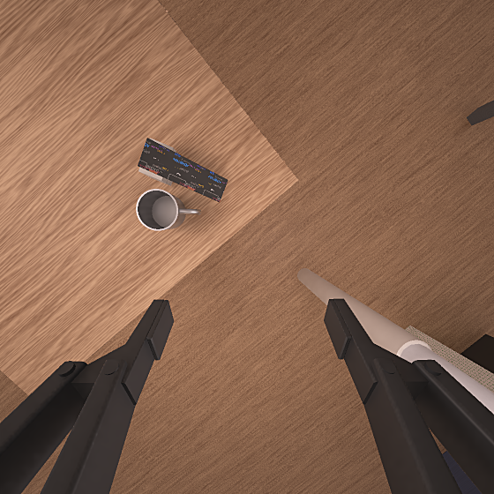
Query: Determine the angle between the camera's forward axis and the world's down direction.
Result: Around 6°.
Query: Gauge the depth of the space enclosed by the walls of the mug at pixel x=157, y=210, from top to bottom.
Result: Around 6 cm.
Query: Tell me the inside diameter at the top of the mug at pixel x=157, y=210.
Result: Around 7 cm.
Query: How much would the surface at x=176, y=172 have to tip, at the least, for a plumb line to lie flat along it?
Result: Around 62°.
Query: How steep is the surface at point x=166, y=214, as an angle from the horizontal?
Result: Around 0°.
